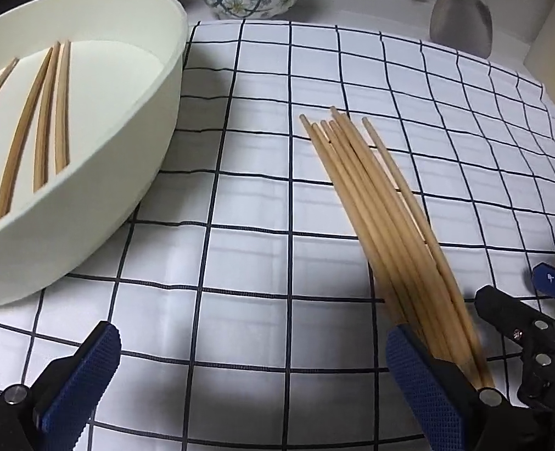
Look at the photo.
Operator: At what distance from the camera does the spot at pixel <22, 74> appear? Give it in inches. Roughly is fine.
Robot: about 9 in
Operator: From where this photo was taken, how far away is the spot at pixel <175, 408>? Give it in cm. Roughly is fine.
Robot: about 14 cm
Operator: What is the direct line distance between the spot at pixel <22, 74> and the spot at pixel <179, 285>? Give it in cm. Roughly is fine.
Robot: about 26 cm
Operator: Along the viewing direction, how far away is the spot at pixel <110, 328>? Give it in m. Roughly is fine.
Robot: about 0.10 m
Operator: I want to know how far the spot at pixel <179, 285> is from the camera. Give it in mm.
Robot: about 170 mm
